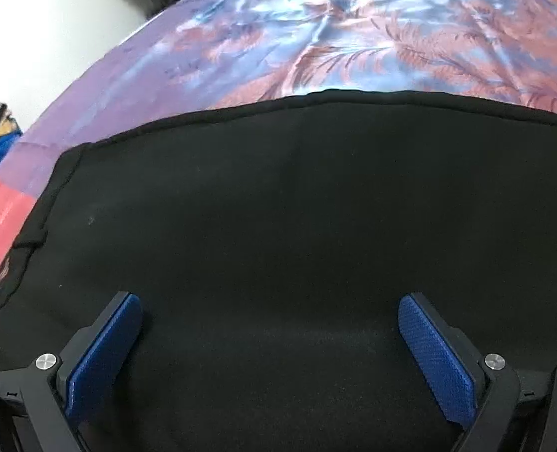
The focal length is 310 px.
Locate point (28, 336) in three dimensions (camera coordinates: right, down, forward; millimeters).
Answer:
(-138, 65, 121)

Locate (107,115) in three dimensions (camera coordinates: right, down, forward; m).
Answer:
(-0.184, -0.117, 0.278)

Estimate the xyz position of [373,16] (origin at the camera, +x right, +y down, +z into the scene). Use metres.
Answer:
(0.113, -0.240, 0.282)

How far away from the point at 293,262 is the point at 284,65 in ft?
0.642

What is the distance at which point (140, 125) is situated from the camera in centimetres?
24.3

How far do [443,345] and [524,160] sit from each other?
4.44 inches

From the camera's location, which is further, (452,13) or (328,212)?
(452,13)

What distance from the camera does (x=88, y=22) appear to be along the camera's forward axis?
138.1 centimetres

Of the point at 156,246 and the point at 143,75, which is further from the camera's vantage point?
the point at 143,75

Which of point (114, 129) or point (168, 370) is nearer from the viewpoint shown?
point (168, 370)

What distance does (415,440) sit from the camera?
0.240 ft

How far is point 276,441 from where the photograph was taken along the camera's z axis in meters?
0.081

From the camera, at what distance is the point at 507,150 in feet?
0.410

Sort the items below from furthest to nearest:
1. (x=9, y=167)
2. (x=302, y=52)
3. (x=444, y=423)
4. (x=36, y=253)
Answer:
1. (x=9, y=167)
2. (x=302, y=52)
3. (x=36, y=253)
4. (x=444, y=423)

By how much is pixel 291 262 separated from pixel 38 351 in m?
0.141

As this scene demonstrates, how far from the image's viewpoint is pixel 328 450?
7.7 centimetres

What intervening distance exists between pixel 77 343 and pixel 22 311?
4.37 inches

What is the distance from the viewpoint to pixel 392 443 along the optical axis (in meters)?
0.074

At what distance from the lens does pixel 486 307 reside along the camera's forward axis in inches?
3.71

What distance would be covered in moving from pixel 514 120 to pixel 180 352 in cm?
21.3

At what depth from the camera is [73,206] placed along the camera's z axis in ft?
0.574

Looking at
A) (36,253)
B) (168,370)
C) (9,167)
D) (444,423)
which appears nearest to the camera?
(444,423)

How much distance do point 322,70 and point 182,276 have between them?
193 mm
